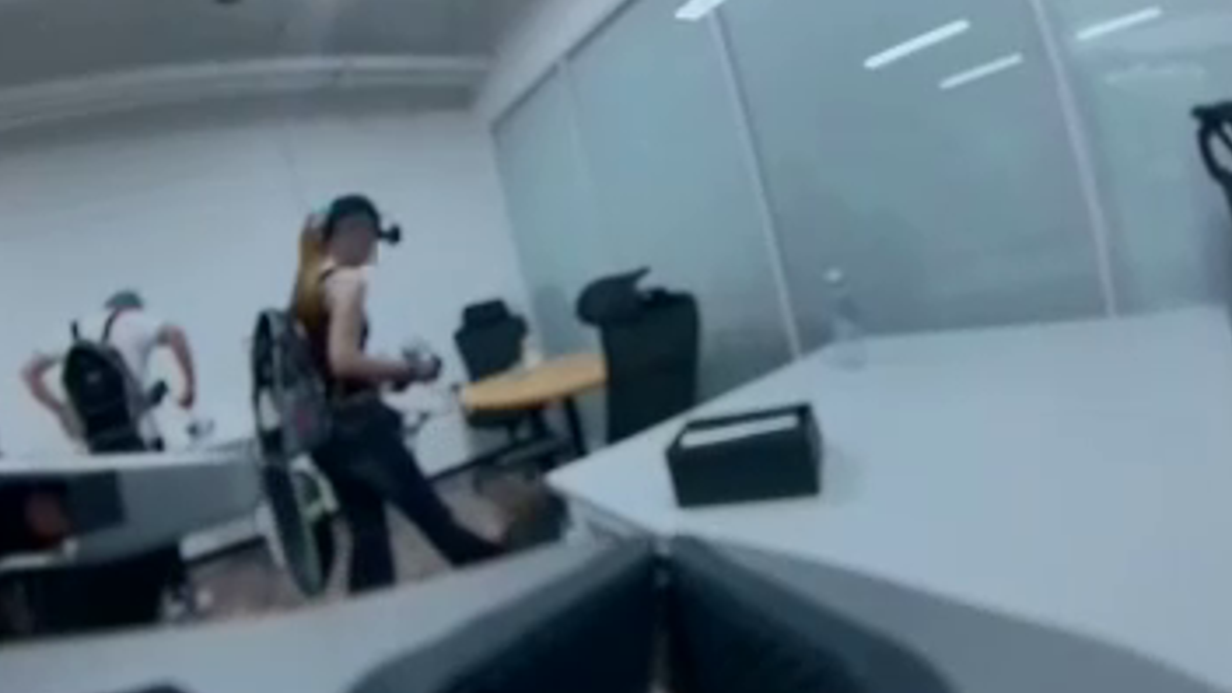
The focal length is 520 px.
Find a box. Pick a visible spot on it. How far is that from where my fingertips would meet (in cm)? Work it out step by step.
Where the fingertips would meet: pixel (629, 529), depth: about 10.7 cm
Box: pixel (743, 453), depth: about 66.8 cm
Forward = object depth - fingertip depth = 66.8 - 10.7 = 56.1 cm
Right of the fingertips: about 11.4 cm
Down from the fingertips: about 17.3 cm
Distance = sqrt(forward^2 + right^2 + down^2) = sqrt(56.1^2 + 11.4^2 + 17.3^2) = 59.8 cm
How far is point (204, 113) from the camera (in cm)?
270.4
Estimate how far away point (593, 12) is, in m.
2.542
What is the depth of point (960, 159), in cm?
140.2
